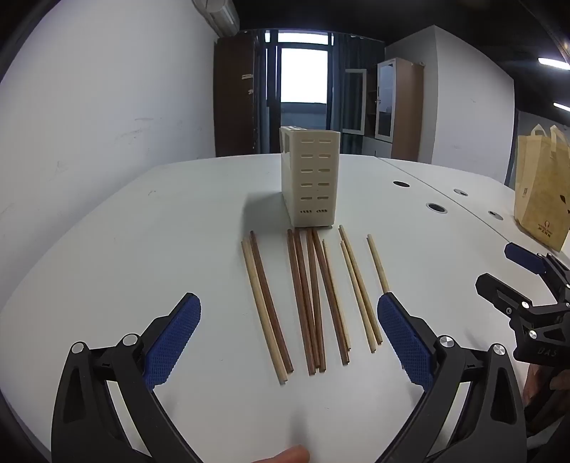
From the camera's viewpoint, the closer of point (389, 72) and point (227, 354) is point (227, 354).
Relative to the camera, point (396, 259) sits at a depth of 230 millimeters.
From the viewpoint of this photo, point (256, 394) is 114 millimeters away.
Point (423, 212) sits 349 millimeters from the camera.
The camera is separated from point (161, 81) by 865 millimeters.
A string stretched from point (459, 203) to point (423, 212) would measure 176 millimeters.
